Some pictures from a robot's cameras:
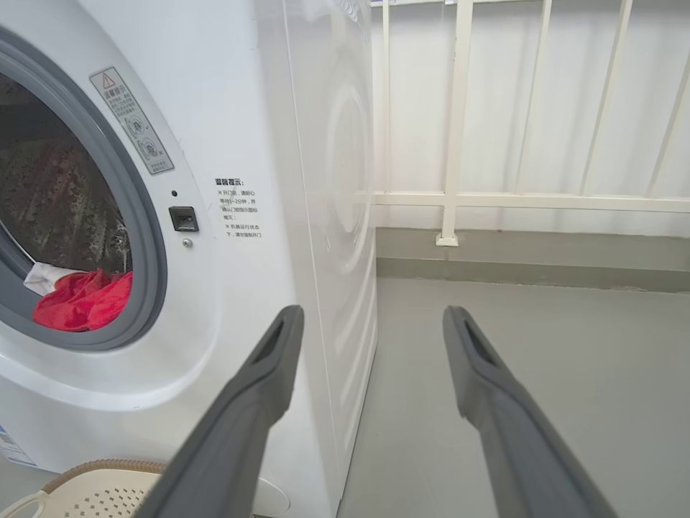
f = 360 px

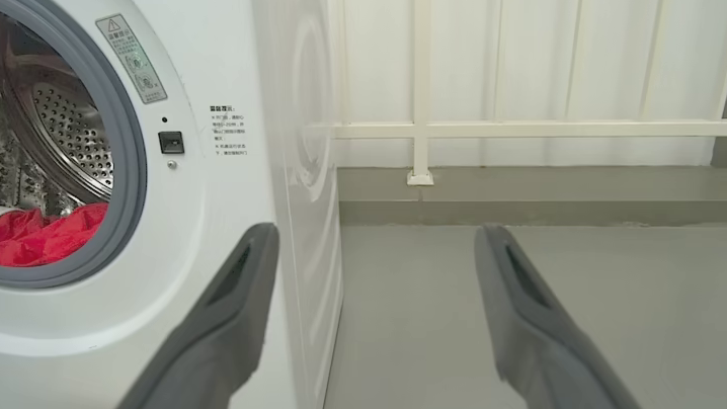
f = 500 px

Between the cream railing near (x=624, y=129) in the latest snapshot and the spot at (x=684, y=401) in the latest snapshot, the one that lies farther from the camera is the cream railing near (x=624, y=129) in the latest snapshot.
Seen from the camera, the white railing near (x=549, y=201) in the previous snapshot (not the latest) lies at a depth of 95 centimeters.
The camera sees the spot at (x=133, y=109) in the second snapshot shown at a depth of 43 centimeters.
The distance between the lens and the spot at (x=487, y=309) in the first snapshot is 85 centimeters.
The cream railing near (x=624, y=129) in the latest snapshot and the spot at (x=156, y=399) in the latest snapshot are 133 centimeters apart.
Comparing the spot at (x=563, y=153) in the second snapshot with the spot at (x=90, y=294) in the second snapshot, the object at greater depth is the spot at (x=563, y=153) in the second snapshot.
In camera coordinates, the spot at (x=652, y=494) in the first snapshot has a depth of 44 centimeters.
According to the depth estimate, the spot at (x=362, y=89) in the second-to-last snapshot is 46 centimeters from the camera.
